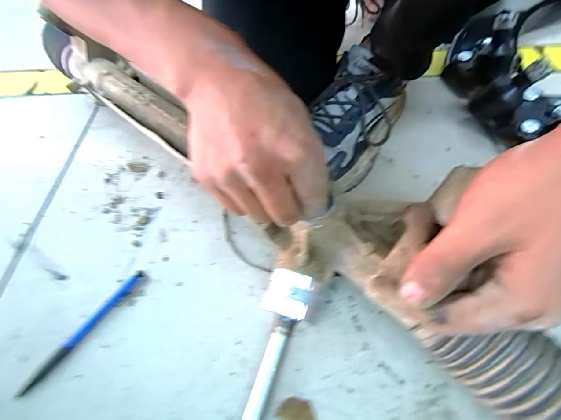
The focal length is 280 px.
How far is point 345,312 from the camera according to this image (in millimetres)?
278

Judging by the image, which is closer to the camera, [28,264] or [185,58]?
[185,58]

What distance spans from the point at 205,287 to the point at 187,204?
0.114 meters

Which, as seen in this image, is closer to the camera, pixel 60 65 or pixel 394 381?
pixel 394 381

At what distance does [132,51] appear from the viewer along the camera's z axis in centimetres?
19.9

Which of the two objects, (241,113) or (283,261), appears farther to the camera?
(283,261)

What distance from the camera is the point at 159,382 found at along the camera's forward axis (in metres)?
0.250

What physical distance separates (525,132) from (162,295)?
0.481 metres

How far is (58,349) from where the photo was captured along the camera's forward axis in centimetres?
26.3

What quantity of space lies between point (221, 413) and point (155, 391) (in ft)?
0.204

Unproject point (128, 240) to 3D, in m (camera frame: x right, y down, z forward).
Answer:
(-0.179, 0.037, 0.327)

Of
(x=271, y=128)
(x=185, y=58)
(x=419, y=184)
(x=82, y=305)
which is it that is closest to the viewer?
(x=271, y=128)

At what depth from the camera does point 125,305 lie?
28.5cm

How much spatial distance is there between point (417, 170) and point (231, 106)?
0.288 m

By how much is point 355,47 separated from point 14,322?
467mm

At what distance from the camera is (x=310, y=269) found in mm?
241

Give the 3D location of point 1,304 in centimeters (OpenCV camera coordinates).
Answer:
(-29.1, 9.8, 28.9)

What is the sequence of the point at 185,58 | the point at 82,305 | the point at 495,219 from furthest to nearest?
1. the point at 82,305
2. the point at 185,58
3. the point at 495,219

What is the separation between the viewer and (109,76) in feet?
1.225

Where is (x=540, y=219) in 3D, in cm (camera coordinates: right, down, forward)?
(11.0, 0.4, 11.7)

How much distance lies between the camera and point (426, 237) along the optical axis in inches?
6.40

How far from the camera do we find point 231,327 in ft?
0.901

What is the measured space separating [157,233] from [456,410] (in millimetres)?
341
